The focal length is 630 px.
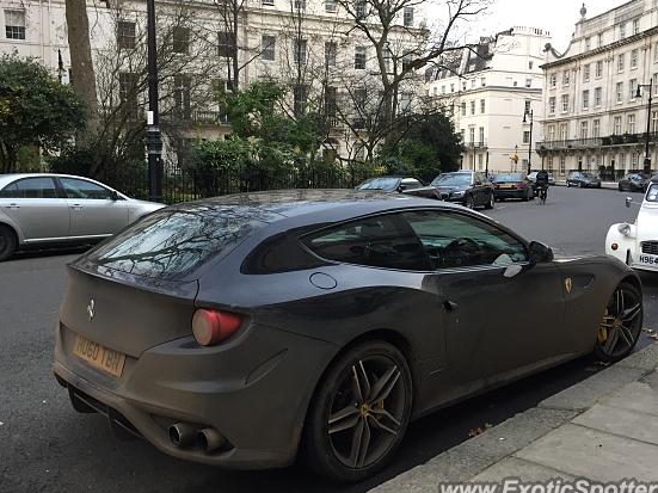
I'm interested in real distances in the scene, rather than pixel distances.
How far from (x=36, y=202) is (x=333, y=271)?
33.1 feet

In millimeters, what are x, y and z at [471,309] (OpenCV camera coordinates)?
(875, 389, 3855)

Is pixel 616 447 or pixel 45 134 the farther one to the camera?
pixel 45 134

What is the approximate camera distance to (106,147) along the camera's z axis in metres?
19.5

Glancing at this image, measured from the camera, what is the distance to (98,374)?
332cm

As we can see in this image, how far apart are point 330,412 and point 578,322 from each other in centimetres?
249

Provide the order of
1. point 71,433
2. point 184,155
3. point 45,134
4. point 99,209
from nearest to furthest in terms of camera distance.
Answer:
point 71,433 → point 99,209 → point 45,134 → point 184,155

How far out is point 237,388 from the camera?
113 inches

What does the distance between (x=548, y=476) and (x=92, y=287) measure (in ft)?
8.40

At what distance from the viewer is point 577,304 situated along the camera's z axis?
4.71m

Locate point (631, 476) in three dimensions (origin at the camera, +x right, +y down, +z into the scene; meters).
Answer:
(1.51, 1.15, 3.12)

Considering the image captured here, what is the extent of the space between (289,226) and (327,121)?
30.9 metres

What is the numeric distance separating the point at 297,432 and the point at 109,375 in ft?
3.35

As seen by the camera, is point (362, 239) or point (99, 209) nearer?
point (362, 239)

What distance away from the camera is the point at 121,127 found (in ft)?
65.6

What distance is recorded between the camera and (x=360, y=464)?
132 inches

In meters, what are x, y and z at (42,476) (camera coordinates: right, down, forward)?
(-1.54, 1.24, 3.44)

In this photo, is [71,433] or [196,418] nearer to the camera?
[196,418]

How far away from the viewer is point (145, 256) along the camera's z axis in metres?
3.47

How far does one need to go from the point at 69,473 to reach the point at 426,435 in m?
2.11

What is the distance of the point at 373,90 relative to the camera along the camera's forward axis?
37360mm

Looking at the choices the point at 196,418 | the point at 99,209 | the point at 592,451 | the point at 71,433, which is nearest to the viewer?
the point at 196,418

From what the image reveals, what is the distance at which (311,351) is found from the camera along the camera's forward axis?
9.96ft
